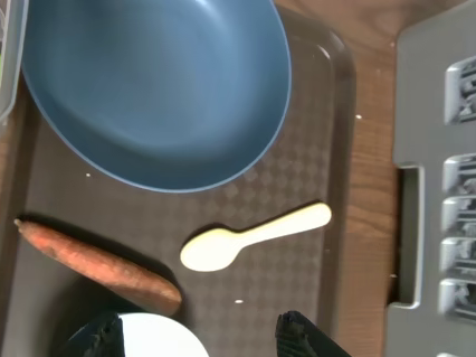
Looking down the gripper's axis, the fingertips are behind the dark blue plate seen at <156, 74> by 24.9 centimeters.
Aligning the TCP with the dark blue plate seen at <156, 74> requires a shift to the left.
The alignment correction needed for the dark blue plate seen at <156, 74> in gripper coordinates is 3.4 centimeters left and 3.4 centimeters up.
